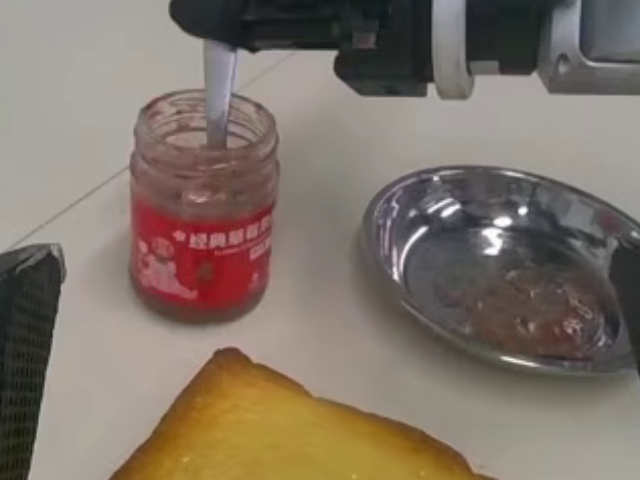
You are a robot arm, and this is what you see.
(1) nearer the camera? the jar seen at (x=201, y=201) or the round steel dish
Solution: The jar
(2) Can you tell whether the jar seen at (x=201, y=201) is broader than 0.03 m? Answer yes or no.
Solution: Yes
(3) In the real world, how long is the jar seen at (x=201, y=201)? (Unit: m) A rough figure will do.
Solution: ~0.09 m
